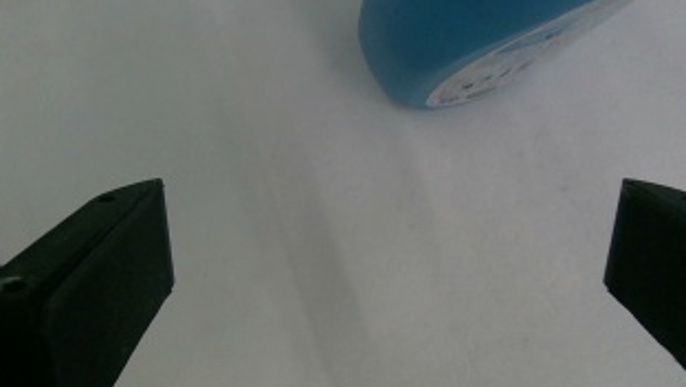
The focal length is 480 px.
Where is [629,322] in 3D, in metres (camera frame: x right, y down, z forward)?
(0.106, 0.047, 0.177)

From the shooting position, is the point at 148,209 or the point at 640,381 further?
the point at 640,381

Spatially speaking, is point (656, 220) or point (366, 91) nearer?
point (656, 220)

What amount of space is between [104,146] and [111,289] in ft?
0.386

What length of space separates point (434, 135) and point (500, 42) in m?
0.079

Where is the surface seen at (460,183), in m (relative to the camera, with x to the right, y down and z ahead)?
(0.044, -0.004, 0.177)

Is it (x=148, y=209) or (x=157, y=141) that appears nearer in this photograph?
(x=148, y=209)

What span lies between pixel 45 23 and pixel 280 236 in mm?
119

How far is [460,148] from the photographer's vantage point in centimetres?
17.7

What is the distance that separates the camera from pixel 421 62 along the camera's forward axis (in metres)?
0.120

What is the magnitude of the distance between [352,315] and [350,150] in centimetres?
6.0

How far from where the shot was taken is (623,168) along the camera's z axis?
0.178 m

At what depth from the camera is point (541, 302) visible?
0.177 metres

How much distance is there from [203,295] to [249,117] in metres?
0.067

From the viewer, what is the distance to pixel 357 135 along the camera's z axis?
0.177 meters

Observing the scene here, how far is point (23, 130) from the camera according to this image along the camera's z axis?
175mm

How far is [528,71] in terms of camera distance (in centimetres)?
17.8

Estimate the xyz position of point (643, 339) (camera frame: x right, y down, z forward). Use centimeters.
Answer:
(11.1, 5.4, 17.7)

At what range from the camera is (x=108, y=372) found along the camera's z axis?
0.245 feet

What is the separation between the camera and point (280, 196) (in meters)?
0.176
